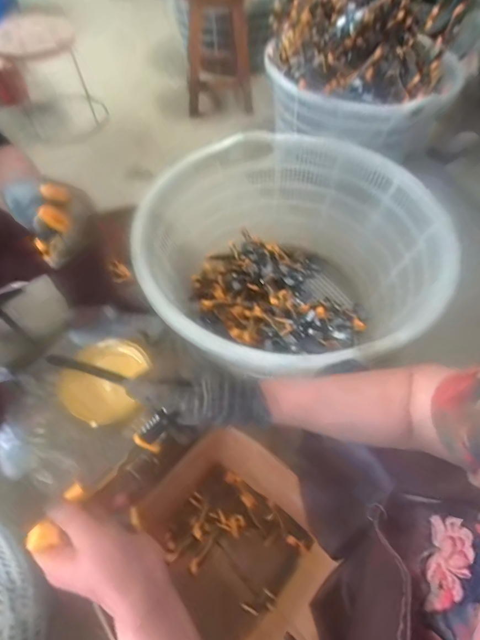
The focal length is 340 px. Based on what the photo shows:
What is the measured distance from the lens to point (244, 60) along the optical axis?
4.831 ft

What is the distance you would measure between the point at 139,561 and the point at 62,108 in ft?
5.595

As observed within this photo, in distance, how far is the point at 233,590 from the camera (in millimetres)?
631

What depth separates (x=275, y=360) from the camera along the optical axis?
0.544 meters

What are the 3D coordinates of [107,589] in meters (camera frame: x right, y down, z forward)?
(-0.111, 0.225, 0.285)

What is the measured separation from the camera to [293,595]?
0.575m

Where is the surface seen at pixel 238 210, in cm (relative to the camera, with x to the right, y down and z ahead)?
(-0.4, -31.7, 99.1)

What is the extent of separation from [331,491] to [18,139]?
1.824 m

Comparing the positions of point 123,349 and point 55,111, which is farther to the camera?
point 55,111

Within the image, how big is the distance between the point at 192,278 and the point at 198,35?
1.244 meters

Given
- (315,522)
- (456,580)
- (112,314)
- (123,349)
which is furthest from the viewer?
(112,314)

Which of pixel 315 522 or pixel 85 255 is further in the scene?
pixel 85 255

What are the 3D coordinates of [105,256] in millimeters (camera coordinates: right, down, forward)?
(-391, -184, 997)

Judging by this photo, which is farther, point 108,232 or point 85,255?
point 108,232

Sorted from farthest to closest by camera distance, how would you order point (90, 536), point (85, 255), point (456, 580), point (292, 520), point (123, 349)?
point (85, 255) > point (292, 520) > point (123, 349) > point (90, 536) > point (456, 580)

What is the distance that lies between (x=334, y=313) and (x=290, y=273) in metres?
0.163

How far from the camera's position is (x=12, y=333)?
92.5 centimetres

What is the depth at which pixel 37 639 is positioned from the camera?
0.551 meters

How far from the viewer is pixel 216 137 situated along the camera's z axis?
1652mm

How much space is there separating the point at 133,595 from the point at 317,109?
3.907ft

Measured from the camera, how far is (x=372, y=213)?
0.885 m

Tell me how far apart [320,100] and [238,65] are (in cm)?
77.7

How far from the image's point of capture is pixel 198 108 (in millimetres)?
1536
